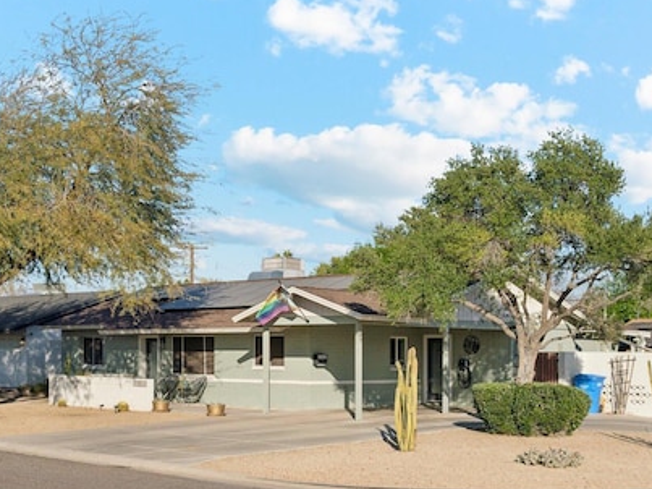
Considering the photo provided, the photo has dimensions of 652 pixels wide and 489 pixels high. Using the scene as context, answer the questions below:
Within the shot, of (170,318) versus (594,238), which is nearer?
(594,238)

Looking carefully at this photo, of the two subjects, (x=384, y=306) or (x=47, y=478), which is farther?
(x=384, y=306)

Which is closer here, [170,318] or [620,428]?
[620,428]

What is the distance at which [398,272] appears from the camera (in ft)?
79.9

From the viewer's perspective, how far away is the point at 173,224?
2870 cm

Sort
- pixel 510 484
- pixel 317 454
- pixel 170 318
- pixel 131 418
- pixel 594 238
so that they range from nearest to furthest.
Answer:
pixel 510 484, pixel 317 454, pixel 594 238, pixel 131 418, pixel 170 318

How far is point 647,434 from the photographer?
23.4 metres

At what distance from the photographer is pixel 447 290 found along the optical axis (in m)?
23.6

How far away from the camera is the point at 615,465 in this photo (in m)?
17.6

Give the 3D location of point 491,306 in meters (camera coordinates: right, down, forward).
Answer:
(4.88, 1.84, 29.55)

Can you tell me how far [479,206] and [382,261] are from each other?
2.82m

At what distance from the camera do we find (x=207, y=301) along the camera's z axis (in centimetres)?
3478

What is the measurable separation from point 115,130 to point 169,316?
8733 millimetres

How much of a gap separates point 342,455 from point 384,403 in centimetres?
1246

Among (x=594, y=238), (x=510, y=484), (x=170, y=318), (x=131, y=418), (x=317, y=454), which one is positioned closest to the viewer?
(x=510, y=484)

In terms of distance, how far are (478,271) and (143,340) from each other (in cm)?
1354

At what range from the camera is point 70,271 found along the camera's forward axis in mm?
25265

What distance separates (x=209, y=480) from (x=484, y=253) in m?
9.70

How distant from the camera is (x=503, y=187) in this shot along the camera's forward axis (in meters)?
24.3

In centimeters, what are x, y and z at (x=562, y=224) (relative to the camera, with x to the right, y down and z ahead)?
(535, -46, 2264)

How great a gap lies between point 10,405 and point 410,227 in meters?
14.6

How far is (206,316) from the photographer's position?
105 feet

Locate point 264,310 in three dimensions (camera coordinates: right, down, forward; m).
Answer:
(-1.73, 1.85, 27.88)
